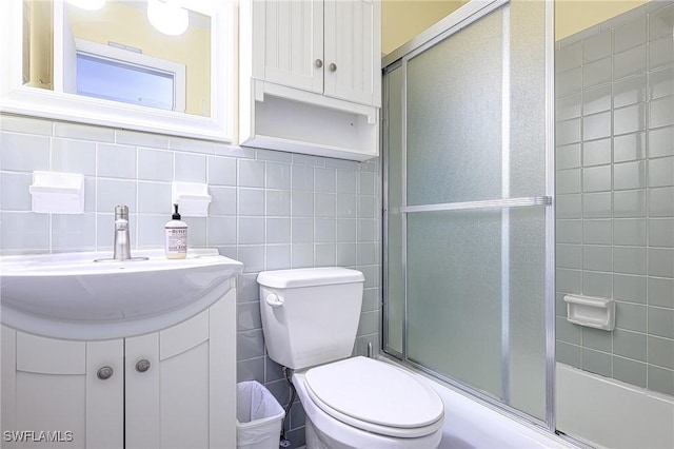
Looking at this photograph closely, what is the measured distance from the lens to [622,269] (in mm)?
1537

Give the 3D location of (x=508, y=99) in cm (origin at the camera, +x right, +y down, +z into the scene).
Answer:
(60, -44, 123)

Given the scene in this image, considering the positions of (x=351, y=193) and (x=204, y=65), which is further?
(x=351, y=193)

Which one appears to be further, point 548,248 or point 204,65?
point 204,65

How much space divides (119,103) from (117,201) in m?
0.33

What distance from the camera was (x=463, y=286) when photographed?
1.40 metres

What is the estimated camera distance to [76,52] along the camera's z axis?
1158mm

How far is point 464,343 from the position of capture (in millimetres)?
1396

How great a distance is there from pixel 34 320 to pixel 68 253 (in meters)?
0.36

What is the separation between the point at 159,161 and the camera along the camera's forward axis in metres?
1.23

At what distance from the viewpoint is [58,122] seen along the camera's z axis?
3.59ft

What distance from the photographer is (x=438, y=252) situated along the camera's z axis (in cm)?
152

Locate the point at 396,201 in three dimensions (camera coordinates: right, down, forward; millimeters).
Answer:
(293, -111, 1723)

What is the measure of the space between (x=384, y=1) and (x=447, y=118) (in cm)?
86

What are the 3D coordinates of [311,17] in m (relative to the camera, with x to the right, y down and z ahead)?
(-0.10, -0.81, 1.36)

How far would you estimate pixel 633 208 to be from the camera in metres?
1.50

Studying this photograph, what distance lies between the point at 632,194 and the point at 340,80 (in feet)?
4.37

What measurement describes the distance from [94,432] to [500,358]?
1235mm

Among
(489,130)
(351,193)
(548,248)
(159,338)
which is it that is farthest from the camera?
(351,193)

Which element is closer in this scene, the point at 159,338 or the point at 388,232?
the point at 159,338

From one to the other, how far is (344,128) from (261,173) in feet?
1.57

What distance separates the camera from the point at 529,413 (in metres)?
1.14

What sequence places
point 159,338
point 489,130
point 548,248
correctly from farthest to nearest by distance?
1. point 489,130
2. point 548,248
3. point 159,338
